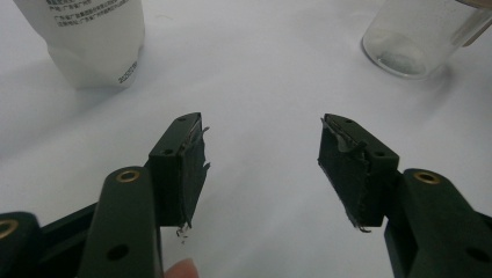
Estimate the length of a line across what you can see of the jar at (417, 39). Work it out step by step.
True span ≈ 11.6 cm
Opposite edges: (362, 39), (475, 39)
Span in pixels = 475 - 362 = 113 px
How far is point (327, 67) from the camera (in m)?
0.236
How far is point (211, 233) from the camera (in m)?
0.133
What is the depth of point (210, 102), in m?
0.184
